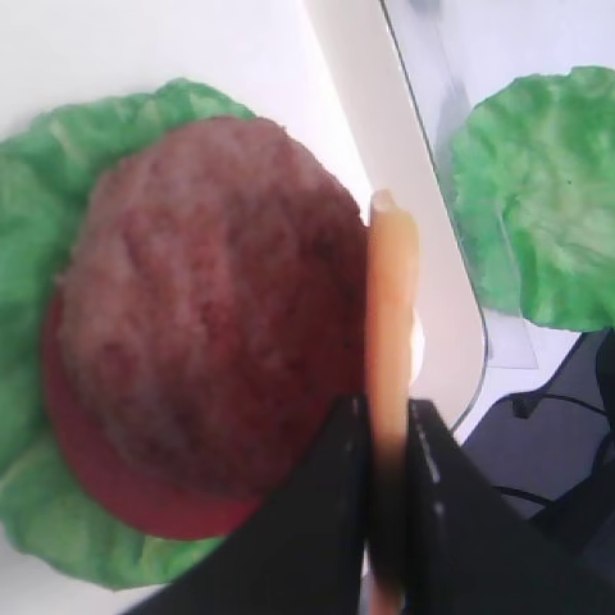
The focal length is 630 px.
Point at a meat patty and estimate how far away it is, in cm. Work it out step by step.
Pixel: (214, 282)
Edges: (208, 491), (216, 119)
Size in the image = √((216 - 208)² + (491 - 119)²) = 372 px
Physical size ≈ 7.8 cm
Distance from the camera = focal length × physical size / size in the image = 630 × 7.8 / 372 = 13.2 cm
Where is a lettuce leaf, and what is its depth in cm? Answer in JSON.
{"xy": [596, 201], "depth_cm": 25.2}
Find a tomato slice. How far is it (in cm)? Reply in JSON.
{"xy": [160, 509], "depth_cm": 13.2}
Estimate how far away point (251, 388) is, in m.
0.132
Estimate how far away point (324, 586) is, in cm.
6.3
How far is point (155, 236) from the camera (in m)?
0.118
